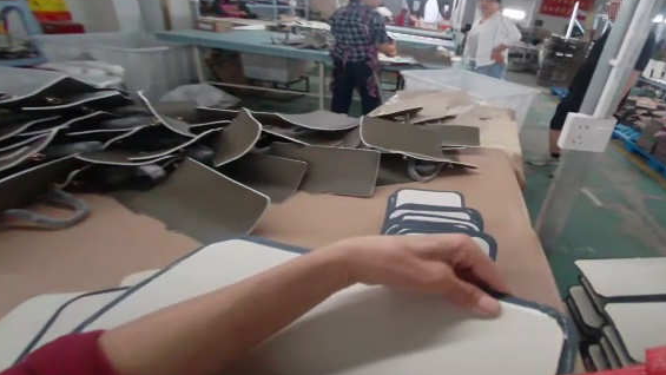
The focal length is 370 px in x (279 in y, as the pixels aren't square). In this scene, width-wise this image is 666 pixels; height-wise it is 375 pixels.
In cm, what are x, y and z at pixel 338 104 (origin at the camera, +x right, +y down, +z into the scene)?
(3.2, -99.3, 351.4)

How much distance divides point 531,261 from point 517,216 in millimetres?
205

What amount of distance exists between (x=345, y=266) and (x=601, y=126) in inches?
22.33

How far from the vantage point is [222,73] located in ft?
13.96

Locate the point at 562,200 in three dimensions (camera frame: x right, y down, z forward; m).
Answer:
(0.470, 0.049, 0.703)

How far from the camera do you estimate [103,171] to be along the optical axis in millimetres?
1046

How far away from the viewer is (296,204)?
988 mm

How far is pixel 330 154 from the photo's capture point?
3.270 feet

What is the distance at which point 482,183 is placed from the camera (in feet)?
3.38

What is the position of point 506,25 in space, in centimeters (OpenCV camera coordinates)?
(116.3, -155.9, 231.4)

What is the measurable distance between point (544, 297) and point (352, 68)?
276.4 centimetres

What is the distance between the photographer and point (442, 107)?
1534 millimetres

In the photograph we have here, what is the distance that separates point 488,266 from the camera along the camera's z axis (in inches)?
10.01

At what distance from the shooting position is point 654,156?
2608 millimetres

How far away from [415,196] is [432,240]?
0.56 metres

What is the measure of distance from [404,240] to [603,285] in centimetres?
66.4

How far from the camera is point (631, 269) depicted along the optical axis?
0.67 meters
